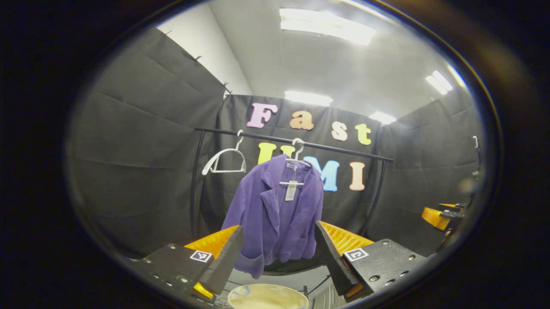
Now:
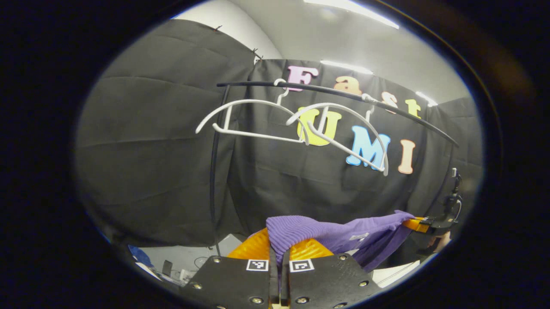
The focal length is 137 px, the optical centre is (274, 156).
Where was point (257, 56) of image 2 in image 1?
[226, 91]
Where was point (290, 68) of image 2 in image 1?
[254, 105]
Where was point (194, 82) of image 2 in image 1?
[173, 116]
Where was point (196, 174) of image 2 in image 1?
[173, 200]
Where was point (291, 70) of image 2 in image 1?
[255, 107]
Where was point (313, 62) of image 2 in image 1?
[274, 99]
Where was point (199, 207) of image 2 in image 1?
[177, 229]
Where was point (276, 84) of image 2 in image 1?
[238, 134]
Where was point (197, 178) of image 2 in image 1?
[173, 203]
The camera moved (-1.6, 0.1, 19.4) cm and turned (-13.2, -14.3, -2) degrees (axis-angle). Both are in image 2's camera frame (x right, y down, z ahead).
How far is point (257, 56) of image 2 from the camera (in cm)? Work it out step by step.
Match in image 1: (226, 91)
Lens distortion: too large to triangulate
Estimated depth ≈ 112.3 cm
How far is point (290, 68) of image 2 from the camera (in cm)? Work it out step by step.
Match in image 1: (254, 105)
Lens distortion: too large to triangulate
Estimated depth ≈ 101.4 cm
